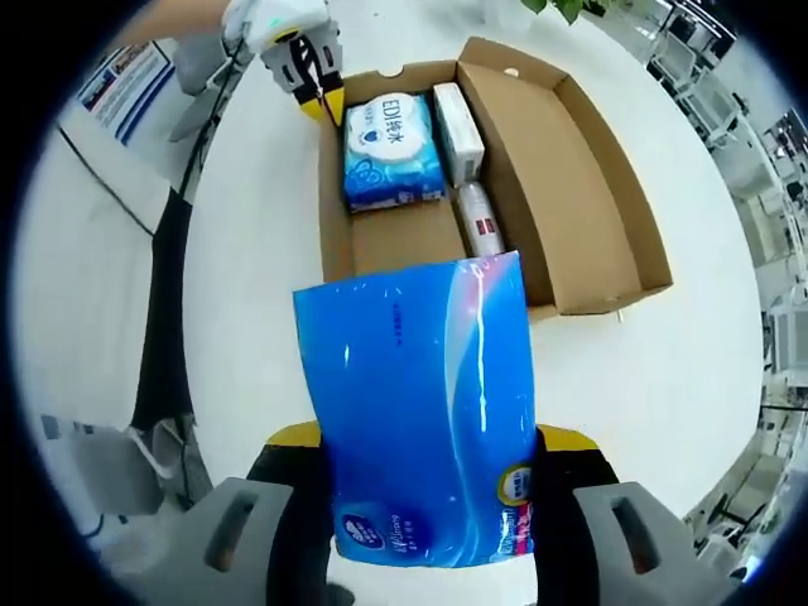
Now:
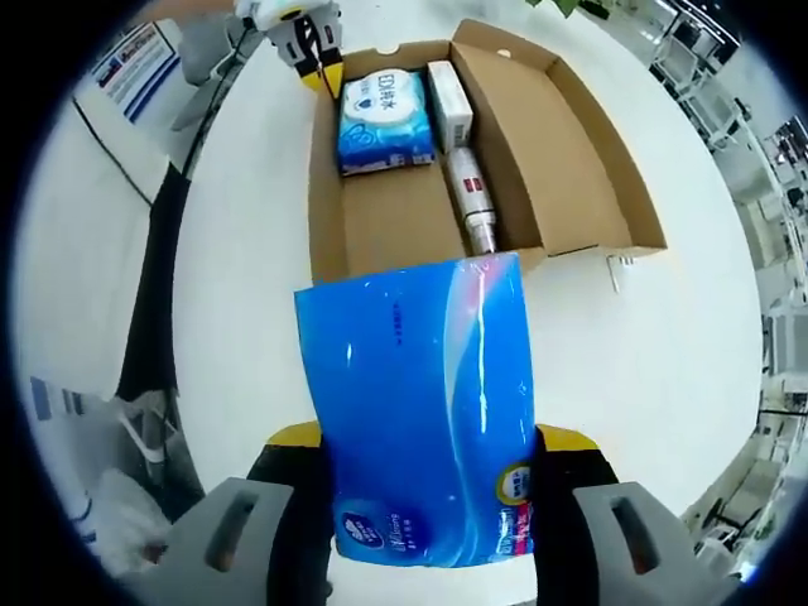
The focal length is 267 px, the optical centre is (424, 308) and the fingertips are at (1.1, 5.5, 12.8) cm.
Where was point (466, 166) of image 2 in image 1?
[478, 205]
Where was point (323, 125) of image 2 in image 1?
[327, 156]
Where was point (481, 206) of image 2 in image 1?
[493, 249]
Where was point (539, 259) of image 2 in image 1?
[550, 315]
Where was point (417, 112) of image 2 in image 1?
[425, 146]
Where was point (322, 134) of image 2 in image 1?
[327, 165]
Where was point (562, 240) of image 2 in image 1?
[573, 295]
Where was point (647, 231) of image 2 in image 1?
[654, 269]
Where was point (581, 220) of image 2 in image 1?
[592, 270]
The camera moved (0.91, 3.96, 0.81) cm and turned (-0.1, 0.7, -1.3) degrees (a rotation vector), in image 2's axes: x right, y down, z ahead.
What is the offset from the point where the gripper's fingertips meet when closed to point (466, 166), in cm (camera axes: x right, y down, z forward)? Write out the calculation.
Same point in image 1: (478, 205)
Lens distortion: too large to triangulate
Depth by eye ≈ 23.1 cm
Right of the camera ≈ 4.0 cm
Down from the camera ≈ -13.9 cm
From the fingertips = (right, down, depth) - fingertips = (4.0, -13.9, 23.1) - (1.1, 5.5, 12.8) = (2.9, -19.4, 10.3) cm
Between the fingers? no
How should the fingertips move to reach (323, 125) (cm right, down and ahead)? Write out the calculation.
Same point in image 1: (327, 156)
Lens distortion: too large to triangulate
Depth by eye ≈ 19.9 cm
Right of the camera ≈ -9.8 cm
Down from the camera ≈ -17.6 cm
From the fingertips = (right, down, depth) - fingertips = (-9.8, -17.6, 19.9) - (1.1, 5.5, 12.8) = (-10.9, -23.1, 7.1) cm
Between the fingers? no
